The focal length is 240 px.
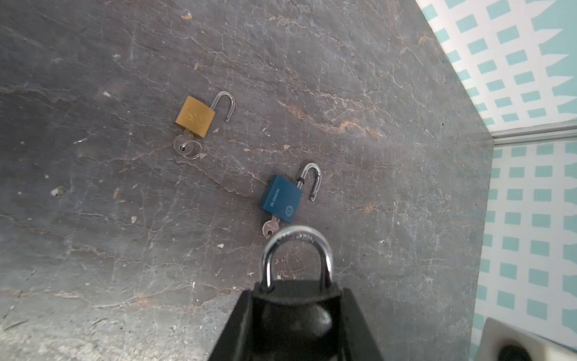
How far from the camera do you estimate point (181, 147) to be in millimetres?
197

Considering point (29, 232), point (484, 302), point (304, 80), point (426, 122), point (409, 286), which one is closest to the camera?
point (29, 232)

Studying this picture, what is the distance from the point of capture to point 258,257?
0.797 feet

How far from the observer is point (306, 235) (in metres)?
0.087

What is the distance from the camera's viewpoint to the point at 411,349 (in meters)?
0.393

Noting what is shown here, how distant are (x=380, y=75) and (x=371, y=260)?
0.832 feet

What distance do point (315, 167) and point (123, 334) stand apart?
0.213 m

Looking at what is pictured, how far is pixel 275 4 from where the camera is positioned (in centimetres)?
25.5

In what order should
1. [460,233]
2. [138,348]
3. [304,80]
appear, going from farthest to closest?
[460,233] → [304,80] → [138,348]

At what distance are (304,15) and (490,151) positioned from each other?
25.07 inches

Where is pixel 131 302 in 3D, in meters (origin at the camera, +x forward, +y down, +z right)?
(0.184, 0.082, -0.114)

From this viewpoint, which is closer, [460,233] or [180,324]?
[180,324]

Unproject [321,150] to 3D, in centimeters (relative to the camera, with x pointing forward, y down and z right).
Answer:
(29.1, -3.5, 4.1)

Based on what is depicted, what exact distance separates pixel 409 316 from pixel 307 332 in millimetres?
394

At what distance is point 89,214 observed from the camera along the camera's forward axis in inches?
6.69

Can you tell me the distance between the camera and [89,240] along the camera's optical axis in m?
0.170

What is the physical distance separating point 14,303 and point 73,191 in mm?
66

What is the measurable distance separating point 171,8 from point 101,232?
6.79 inches

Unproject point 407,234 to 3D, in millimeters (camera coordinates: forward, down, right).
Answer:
(395, 81, 193)

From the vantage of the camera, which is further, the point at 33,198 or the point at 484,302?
the point at 484,302

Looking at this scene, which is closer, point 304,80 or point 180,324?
point 180,324

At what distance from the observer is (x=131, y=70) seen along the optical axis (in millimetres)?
182

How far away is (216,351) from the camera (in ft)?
0.220
